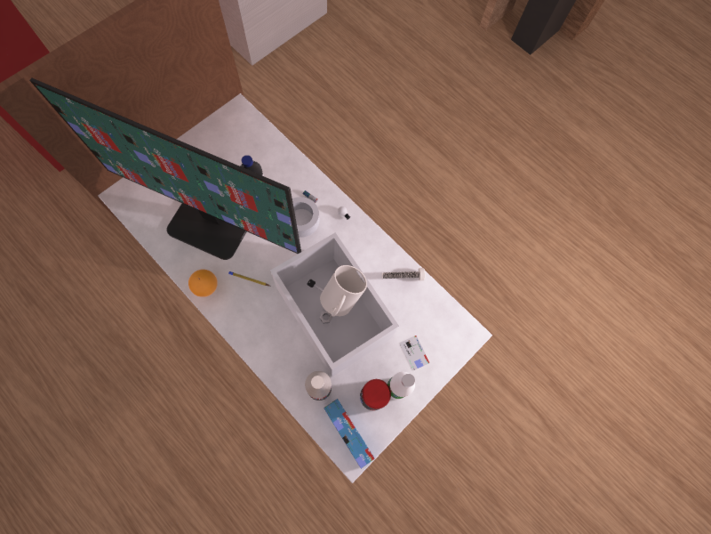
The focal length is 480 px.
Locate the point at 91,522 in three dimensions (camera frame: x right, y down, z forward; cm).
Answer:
(-104.4, 101.2, 191.8)

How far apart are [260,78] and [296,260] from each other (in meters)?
1.731

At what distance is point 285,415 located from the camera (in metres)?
2.079

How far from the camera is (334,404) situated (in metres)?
1.276

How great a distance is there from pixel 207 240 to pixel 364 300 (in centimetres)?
50.2

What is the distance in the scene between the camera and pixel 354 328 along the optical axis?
1380mm

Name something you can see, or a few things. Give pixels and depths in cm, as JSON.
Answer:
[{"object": "bolt", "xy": [406, 274], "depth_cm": 141.4}, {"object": "monitor", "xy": [184, 179], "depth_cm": 118.8}, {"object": "box", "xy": [349, 433], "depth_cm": 125.4}, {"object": "card", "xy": [414, 352], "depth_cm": 136.7}]

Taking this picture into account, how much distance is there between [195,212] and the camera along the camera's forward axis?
1465 millimetres

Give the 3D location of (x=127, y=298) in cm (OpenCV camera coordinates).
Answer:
(-104.1, 14.4, 221.1)

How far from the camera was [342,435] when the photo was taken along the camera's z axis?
49.28 inches

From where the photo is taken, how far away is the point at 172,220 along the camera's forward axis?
1.454m

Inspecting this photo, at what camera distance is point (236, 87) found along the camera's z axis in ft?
5.206

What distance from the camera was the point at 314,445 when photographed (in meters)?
2.045

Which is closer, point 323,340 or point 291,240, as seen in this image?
point 291,240

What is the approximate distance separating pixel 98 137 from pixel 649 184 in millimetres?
2545

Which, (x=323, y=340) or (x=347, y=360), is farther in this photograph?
(x=323, y=340)

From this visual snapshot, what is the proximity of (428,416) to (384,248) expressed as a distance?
0.979m

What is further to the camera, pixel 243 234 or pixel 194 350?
pixel 194 350
